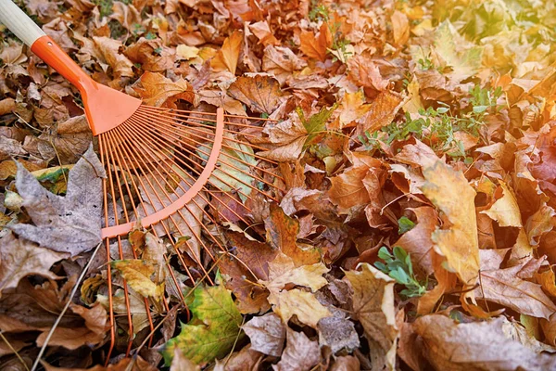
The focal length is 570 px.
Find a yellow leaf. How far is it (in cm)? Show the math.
Pixel: (459, 219)
Opposite edges: (440, 160), (470, 284)
Size in pixels = sqrt((470 - 440)^2 + (284 - 160)^2) = 128 px
True size: about 15.2 cm
Depth = focal length * true size / size in pixels = 570 * 15.2 / 128 = 67.7 cm
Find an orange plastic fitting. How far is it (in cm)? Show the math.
Pixel: (90, 90)
Opposite edges: (36, 40), (123, 121)
Size in pixels = sqrt((123 - 36)^2 + (121 - 40)^2) = 119 px
True size: about 18.5 cm
Depth = focal length * true size / size in pixels = 570 * 18.5 / 119 = 88.6 cm
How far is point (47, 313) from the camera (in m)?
0.698
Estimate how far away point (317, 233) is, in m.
0.824
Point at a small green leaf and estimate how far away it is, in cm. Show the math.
Pixel: (208, 326)
Opposite edges: (169, 364), (230, 293)
Size in pixels = sqrt((230 - 169)^2 + (364 - 293)^2) = 94 px
True size: about 11.6 cm
Depth = focal length * true size / size in pixels = 570 * 11.6 / 94 = 70.3 cm
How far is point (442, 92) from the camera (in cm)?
95.1
